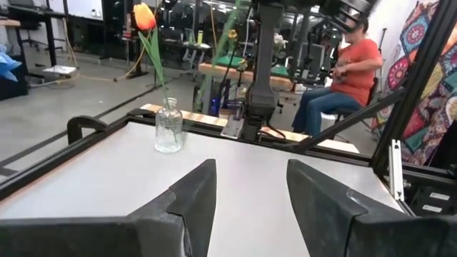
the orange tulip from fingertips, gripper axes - left: 6.8 inches, then up: 4.2 inches, then forward: 14.9 inches
